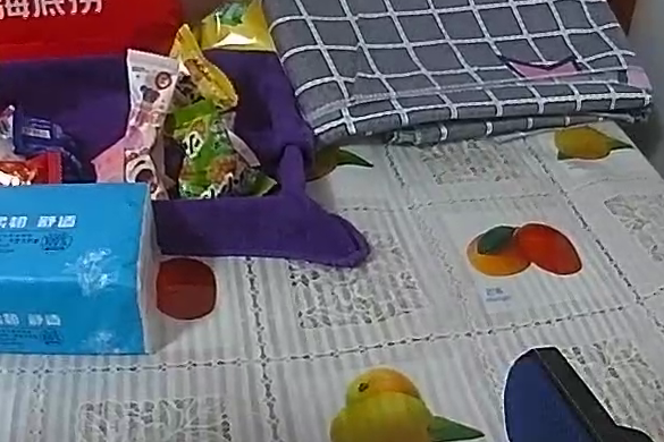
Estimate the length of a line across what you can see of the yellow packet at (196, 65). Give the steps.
Real size ≈ 6.8 cm
Opposite edges: (175, 38), (230, 109)
Size in the image = sqrt((230 - 175)^2 + (109 - 38)^2) = 90 px
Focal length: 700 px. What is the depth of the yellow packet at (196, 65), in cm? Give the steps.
Distance from the camera = focal length * real size / size in the image = 700 * 6.8 / 90 = 52.9 cm
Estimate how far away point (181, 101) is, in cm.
50.7
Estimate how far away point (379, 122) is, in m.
0.516
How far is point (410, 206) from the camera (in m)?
0.477
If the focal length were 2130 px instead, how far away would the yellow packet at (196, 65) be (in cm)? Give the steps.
Distance from the camera = focal length * real size / size in the image = 2130 * 6.8 / 90 = 160.9 cm
